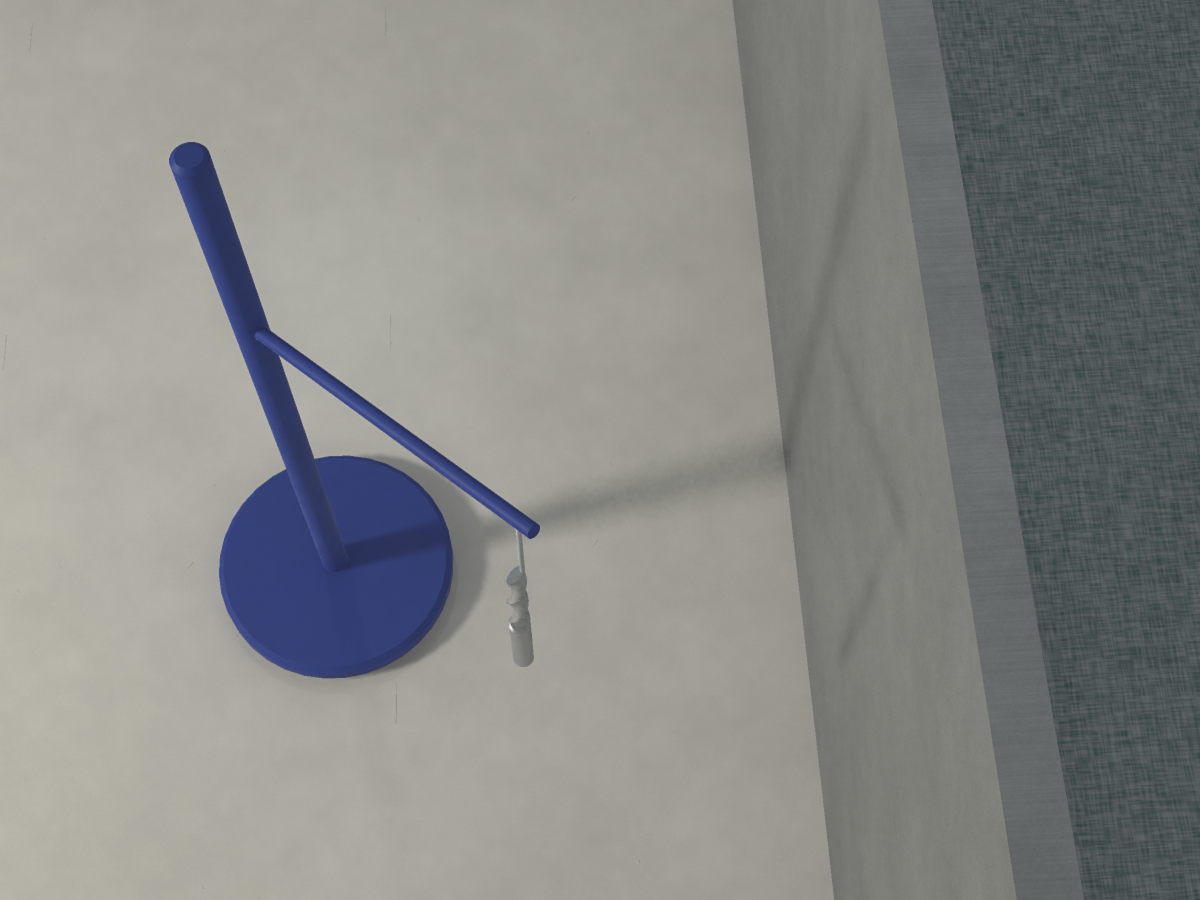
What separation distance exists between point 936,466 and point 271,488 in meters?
0.47

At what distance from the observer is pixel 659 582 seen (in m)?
0.97

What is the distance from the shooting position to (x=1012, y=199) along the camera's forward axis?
1.85m

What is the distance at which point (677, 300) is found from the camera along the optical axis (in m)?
1.04

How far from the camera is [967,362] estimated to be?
1.990ft

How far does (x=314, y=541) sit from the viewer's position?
3.022 ft

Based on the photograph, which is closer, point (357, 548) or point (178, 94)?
point (357, 548)

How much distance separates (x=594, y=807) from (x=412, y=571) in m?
0.16

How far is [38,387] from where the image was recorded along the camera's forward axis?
39.93 inches

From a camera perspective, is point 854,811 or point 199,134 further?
point 199,134

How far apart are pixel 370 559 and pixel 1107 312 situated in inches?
41.97

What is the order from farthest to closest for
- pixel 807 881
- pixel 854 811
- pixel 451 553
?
pixel 451 553
pixel 807 881
pixel 854 811

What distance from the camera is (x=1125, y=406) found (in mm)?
1753

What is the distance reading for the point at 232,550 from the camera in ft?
3.15

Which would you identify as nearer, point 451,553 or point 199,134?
point 451,553

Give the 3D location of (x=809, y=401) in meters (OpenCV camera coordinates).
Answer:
(0.104, -0.024, 0.893)

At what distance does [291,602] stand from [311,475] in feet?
0.42

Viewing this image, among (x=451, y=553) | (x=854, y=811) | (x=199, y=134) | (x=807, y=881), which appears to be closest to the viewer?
(x=854, y=811)

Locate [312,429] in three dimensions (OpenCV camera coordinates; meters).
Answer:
(-0.161, -0.011, 1.004)

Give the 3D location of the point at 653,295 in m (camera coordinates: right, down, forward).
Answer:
(0.031, -0.090, 1.041)

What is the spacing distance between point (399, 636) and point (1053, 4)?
1.31 m

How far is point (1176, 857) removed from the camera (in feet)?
5.16

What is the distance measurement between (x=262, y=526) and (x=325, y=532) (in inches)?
2.96
